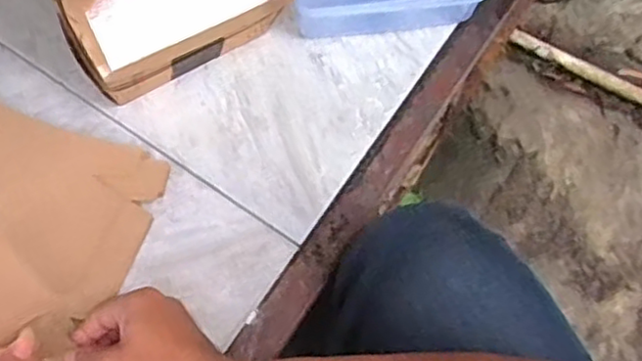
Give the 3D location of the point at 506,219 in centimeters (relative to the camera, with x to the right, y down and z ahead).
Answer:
(32.6, 6.7, 130.4)

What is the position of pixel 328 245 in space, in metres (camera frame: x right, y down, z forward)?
(0.002, 0.055, 0.602)

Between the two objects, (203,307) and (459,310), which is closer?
(459,310)

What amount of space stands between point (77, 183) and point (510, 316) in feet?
1.21

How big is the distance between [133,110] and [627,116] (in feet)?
3.68

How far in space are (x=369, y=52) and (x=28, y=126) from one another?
13.44 inches

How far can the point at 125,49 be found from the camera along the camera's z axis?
0.60 meters

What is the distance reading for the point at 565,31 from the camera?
4.895 feet

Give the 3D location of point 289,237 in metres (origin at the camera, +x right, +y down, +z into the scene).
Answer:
(-0.032, 0.049, 0.597)

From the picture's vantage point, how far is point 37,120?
0.61m

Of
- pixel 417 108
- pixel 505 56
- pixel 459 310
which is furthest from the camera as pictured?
pixel 505 56

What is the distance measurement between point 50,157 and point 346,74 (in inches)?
11.68

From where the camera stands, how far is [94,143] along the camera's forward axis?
609mm

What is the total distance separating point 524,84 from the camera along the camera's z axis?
4.574ft

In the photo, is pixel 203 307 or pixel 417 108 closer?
pixel 203 307

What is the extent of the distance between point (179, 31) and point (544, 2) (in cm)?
109.2

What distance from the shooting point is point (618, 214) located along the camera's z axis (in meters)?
1.34

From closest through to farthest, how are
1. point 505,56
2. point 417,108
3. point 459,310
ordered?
point 459,310, point 417,108, point 505,56

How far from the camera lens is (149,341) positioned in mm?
446

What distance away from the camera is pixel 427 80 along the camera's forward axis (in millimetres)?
675

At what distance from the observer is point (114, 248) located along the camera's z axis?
56.6 centimetres

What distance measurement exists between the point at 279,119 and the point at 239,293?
0.17m
